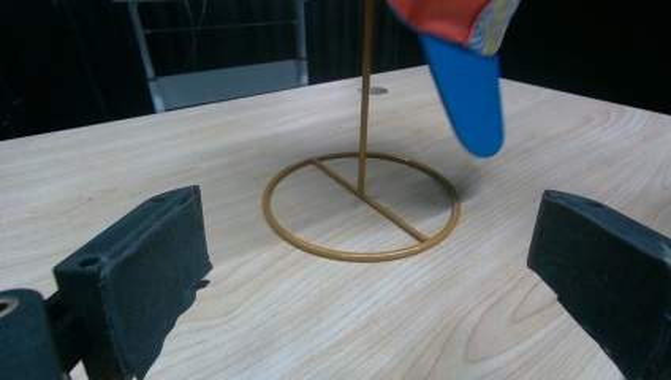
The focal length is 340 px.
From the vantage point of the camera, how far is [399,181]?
12.29 inches

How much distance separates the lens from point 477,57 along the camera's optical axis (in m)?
0.232

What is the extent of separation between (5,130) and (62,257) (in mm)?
1726

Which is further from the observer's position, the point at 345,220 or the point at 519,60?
the point at 519,60

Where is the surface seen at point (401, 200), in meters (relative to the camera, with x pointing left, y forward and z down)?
(-0.054, 0.285, 0.008)

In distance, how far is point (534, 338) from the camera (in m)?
0.175

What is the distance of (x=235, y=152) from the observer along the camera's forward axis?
1.205 feet

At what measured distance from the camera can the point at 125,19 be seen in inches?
56.46

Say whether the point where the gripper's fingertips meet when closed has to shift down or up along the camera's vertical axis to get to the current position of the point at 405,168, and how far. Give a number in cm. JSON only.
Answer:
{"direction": "up", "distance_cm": 2.9}

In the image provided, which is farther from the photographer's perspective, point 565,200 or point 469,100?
point 469,100

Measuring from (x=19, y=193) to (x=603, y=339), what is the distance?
0.404 meters

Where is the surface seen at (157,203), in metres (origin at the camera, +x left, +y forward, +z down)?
(0.041, 0.079, 0.003)

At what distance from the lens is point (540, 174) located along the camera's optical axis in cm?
32.2

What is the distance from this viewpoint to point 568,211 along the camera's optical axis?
0.078m

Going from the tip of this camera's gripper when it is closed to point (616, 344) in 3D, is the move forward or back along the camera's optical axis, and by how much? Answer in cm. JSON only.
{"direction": "back", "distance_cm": 4.6}

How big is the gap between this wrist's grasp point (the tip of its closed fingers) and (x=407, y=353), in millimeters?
94

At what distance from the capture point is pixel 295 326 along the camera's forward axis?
0.182 metres

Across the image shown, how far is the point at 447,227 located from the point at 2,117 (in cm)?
191.7

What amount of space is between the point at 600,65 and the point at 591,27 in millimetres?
113

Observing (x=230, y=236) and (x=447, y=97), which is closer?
(x=447, y=97)

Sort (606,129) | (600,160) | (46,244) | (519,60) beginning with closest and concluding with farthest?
(46,244), (600,160), (606,129), (519,60)

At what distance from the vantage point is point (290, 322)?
7.26 inches

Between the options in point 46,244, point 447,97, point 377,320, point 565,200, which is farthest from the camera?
point 46,244

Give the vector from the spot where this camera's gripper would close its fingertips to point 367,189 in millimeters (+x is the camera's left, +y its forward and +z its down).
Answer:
(-19, 187, -9)

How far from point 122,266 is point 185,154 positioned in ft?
1.091

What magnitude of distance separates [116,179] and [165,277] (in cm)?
29.8

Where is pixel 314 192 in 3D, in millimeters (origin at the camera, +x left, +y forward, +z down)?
(19, 297, 2)
